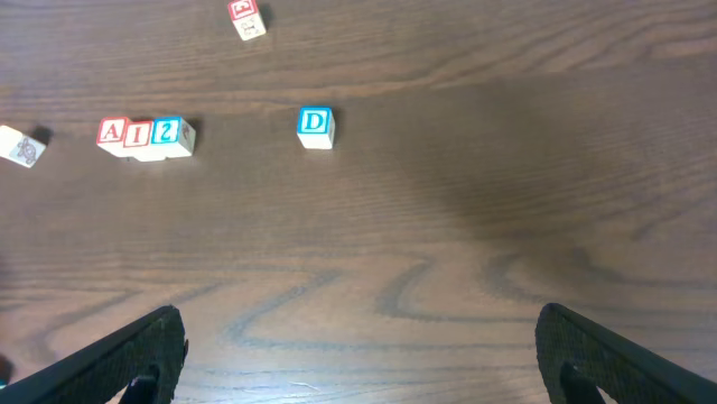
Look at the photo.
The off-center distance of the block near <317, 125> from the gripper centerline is 4 cm to the left.
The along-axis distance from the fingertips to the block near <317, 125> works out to 27 cm.
